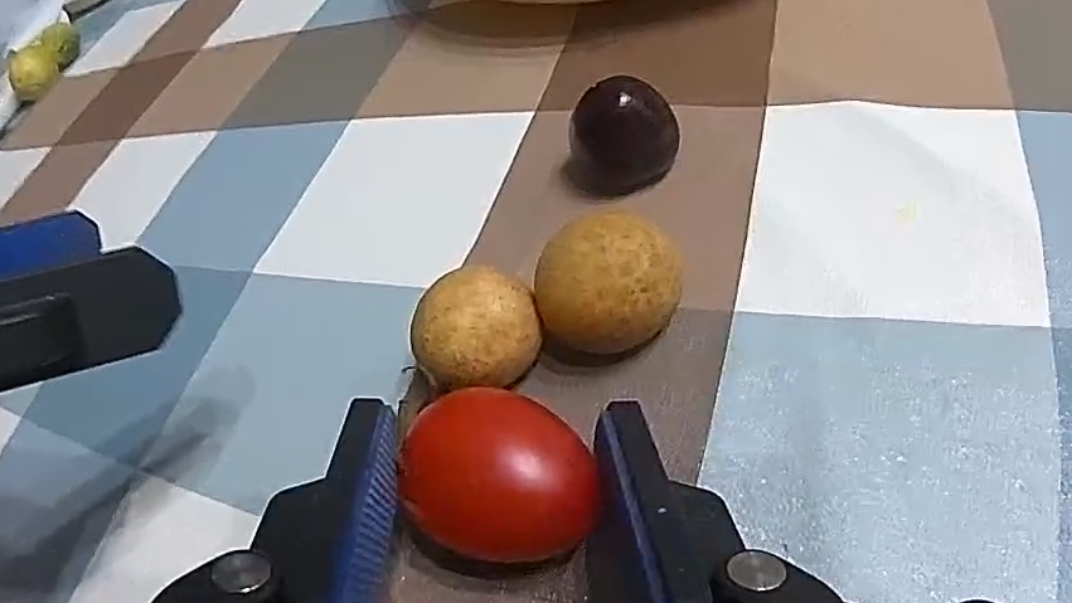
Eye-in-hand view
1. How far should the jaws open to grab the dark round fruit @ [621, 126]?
0.026 m
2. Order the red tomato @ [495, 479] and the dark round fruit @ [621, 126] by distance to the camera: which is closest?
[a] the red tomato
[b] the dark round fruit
[a]
